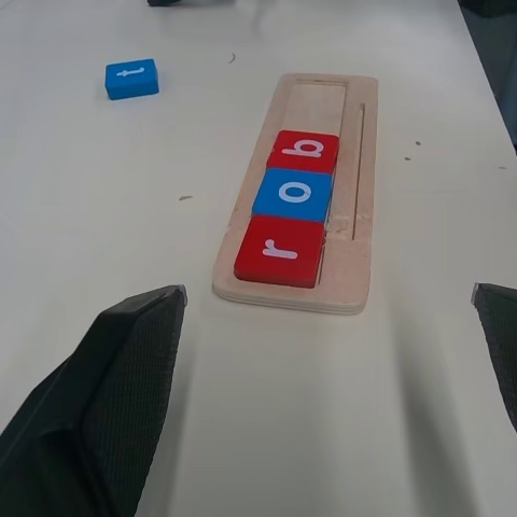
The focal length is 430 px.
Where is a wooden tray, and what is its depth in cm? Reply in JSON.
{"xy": [335, 105], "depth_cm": 25.0}
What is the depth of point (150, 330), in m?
0.084
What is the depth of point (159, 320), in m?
0.089
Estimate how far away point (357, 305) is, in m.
0.159
